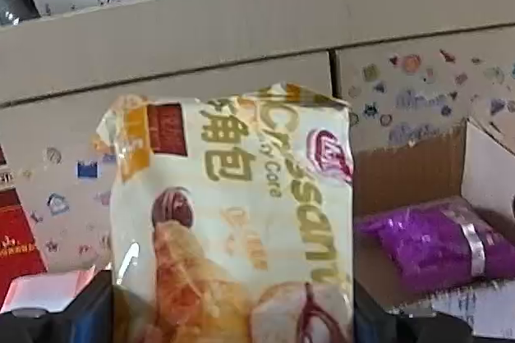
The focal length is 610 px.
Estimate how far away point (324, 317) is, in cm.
11.4
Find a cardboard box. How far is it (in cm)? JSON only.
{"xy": [488, 164], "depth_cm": 44.6}
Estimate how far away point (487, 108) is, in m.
0.474
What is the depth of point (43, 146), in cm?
46.0
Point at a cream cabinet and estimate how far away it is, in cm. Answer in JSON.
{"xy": [291, 16], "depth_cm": 43.0}
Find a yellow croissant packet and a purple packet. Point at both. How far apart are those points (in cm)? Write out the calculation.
Yellow croissant packet: at (231, 271), depth ≈ 11.7 cm
Purple packet: at (439, 246), depth ≈ 37.5 cm
Offset in the image plane ≈ 14.2 cm
Depth offset = 37.5 - 11.7 = 25.8 cm
Distance = √(offset in the image plane² + depth offset²) = √(14.2² + 25.8²) = 29.4 cm
